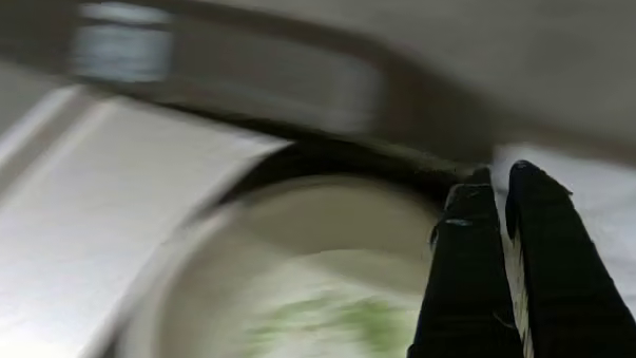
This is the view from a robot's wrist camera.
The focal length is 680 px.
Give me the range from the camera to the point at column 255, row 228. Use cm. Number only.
55.9
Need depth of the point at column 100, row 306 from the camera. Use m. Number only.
0.733
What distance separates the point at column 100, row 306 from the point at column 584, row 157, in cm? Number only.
51.4
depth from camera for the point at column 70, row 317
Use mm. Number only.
734
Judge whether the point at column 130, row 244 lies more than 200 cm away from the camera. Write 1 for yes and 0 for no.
0
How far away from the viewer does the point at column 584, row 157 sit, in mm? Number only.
652
